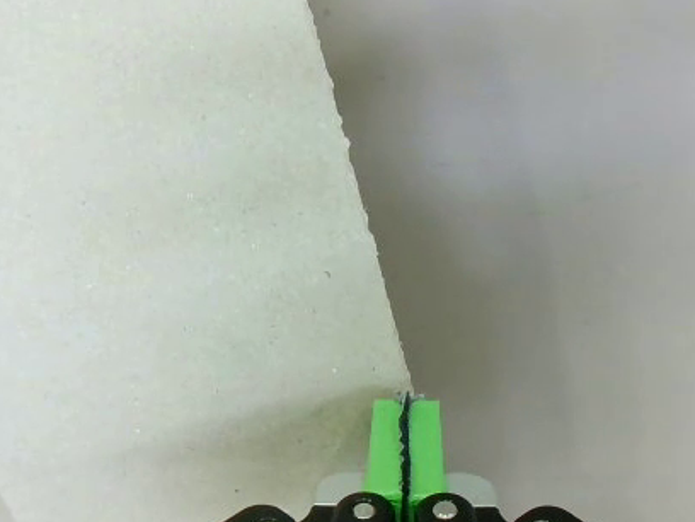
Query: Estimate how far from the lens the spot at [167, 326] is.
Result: 13.6 centimetres from the camera.
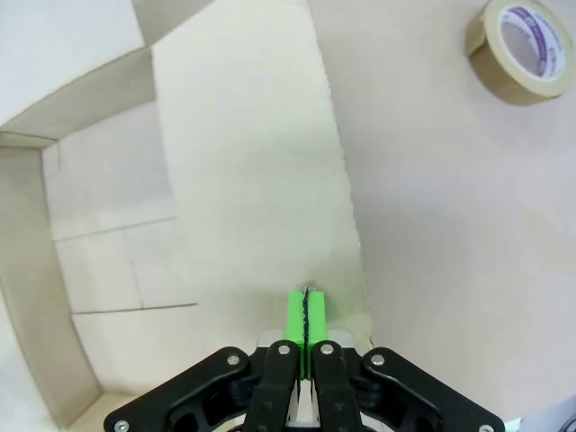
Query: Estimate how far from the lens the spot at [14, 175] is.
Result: 28.3 centimetres from the camera.
